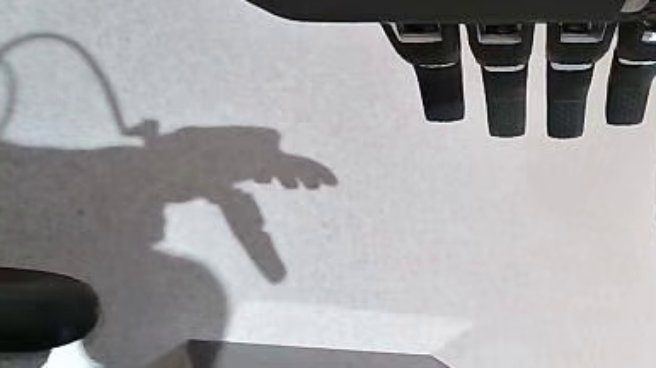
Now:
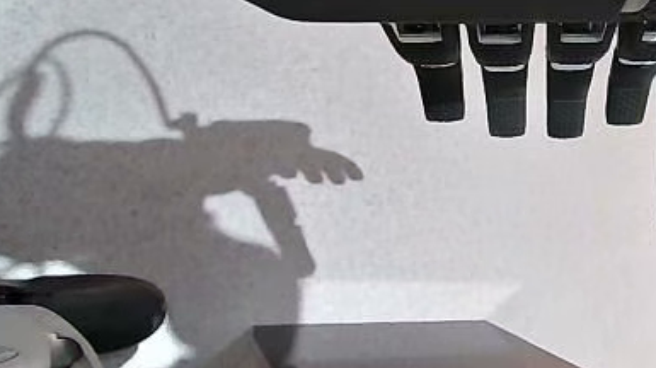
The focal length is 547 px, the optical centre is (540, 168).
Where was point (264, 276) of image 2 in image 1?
[209, 289]
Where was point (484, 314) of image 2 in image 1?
[432, 350]
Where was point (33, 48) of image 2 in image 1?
[2, 39]
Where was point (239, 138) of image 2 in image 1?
[201, 148]
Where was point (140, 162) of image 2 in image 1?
[95, 162]
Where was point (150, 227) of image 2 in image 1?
[95, 228]
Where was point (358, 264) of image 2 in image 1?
[308, 287]
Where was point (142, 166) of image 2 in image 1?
[96, 165]
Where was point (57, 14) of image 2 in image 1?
[32, 6]
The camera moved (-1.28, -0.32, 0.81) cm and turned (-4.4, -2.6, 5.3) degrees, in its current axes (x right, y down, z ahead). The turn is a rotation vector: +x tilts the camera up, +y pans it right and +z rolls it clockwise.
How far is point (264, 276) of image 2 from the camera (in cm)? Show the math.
In image 1: (209, 289)
Lens distortion: small
Corrected for the turn = (209, 289) rotated by (4.4, 2.6, -5.3) degrees = (257, 271)
Disparity in x = 257 − 264 = -7 px, too small to triangulate
Depth by eye ≈ 55.8 cm
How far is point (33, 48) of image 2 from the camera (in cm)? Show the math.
In image 1: (2, 39)
Lens distortion: small
Corrected for the turn = (2, 39) rotated by (4.4, 2.6, -5.3) degrees = (29, 49)
Disparity in x = 29 − 33 = -4 px, too small to triangulate
Depth by eye ≈ 48.1 cm
